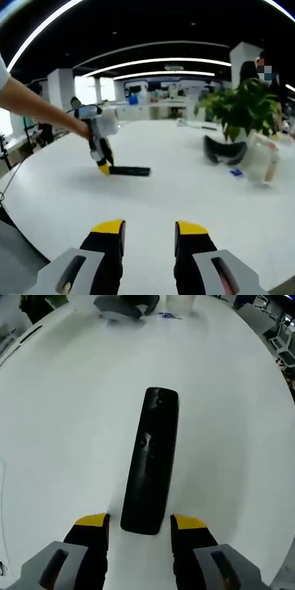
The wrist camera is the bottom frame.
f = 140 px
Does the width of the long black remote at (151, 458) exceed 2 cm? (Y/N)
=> Y
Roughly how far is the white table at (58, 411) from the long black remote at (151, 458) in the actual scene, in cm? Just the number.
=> 14.1
